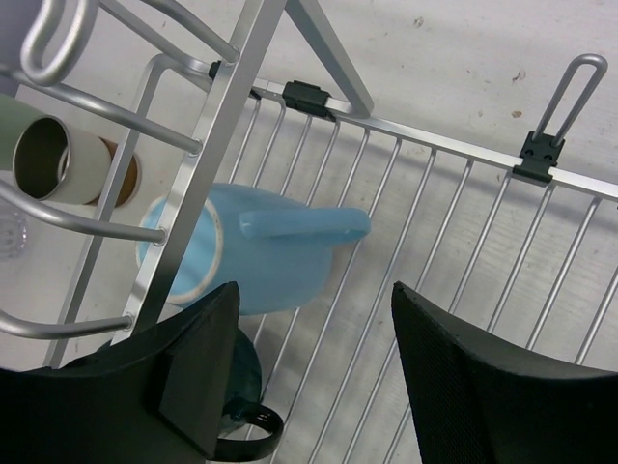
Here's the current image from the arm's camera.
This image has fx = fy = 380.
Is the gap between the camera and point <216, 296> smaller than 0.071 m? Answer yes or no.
No
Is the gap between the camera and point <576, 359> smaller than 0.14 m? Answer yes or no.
No
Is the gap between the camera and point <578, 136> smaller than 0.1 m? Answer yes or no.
No
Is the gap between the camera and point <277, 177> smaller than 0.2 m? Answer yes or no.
No
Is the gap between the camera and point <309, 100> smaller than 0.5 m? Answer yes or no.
Yes
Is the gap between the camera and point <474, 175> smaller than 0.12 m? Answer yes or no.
No
